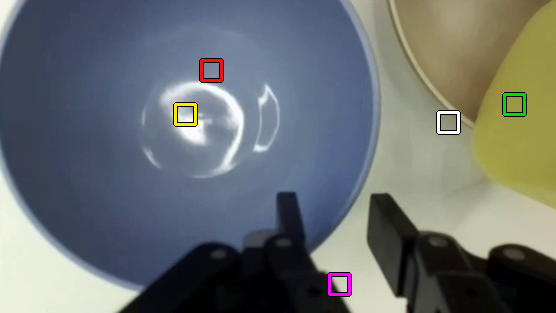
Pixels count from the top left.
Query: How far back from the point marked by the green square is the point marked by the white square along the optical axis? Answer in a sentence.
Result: The point marked by the white square is more remote from the camera than the point marked by the green square by 0.080m.
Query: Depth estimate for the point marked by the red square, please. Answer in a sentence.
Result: The distance between the lens and the point marked by the red square is 0.238m.
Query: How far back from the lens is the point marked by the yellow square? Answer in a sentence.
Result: The camera is separated from the point marked by the yellow square by 0.242m.
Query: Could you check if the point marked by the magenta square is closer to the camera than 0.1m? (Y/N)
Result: N.
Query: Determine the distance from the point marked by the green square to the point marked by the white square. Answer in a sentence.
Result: The estimated distance from the point marked by the white square to the point marked by the green square is 0.080m.
